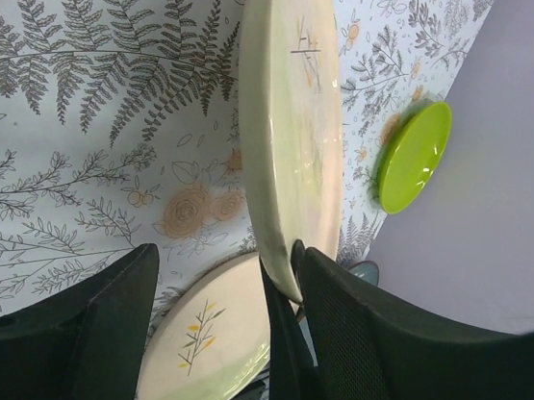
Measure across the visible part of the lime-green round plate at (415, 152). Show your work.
Real size ≈ 14.6 cm
Edge pixels: (383, 208), (444, 102)
Size in the image = √((444 − 383)² + (208 − 102)²) = 122 px
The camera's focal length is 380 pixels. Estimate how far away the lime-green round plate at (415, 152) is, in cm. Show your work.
Distance from the camera = focal length × real size / size in the image = 380 × 14.6 / 122 = 45.5 cm
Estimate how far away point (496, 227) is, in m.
0.49
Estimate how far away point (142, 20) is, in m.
0.20
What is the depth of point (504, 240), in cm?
48.2
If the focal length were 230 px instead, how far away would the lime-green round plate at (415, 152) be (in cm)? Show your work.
Distance from the camera = focal length × real size / size in the image = 230 × 14.6 / 122 = 27.5 cm
